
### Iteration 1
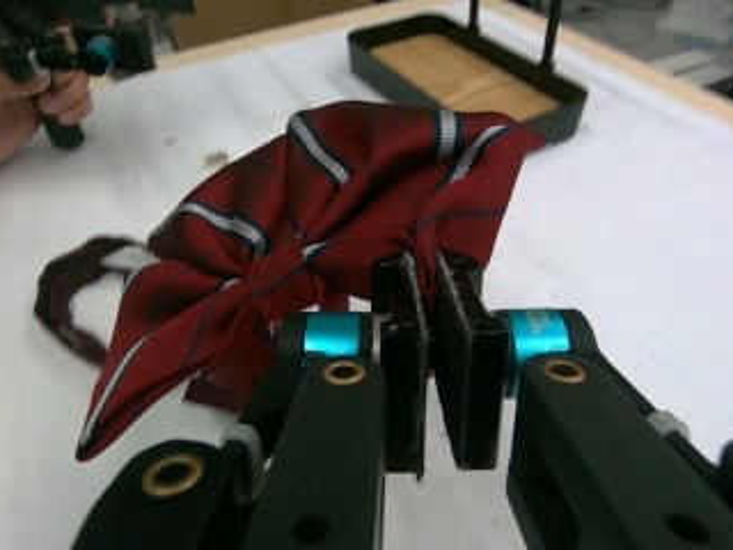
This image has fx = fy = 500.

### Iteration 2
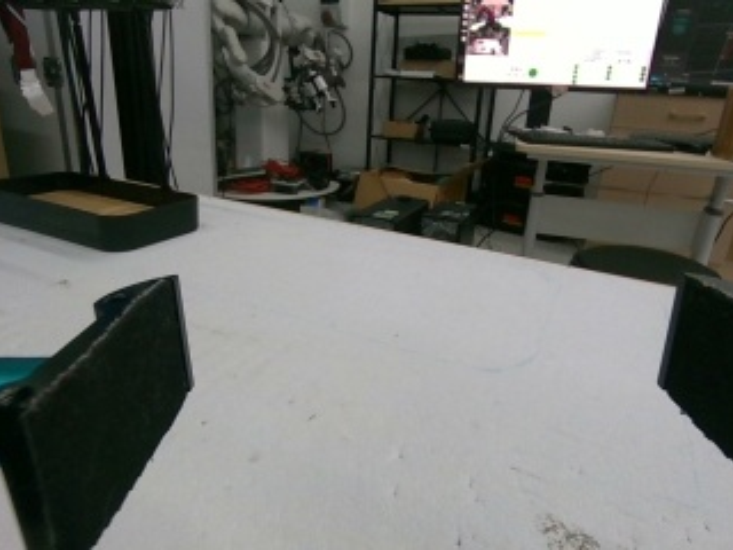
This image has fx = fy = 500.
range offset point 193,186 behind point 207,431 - 87.6 inches
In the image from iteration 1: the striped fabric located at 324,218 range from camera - 4.6 inches
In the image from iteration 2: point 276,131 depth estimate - 122.7 inches
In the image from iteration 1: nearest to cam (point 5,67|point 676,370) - Point 676,370
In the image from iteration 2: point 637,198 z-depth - 88.6 inches
